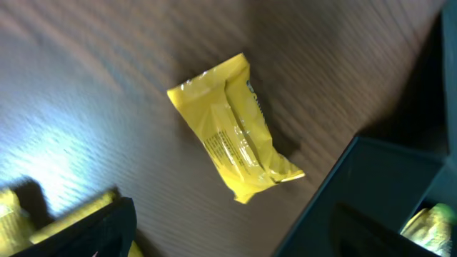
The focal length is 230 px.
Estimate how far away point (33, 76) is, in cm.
14.9
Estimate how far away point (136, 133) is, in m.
0.176
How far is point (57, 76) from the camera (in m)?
0.153
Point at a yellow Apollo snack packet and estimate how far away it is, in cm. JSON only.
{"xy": [215, 101], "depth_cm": 16.0}
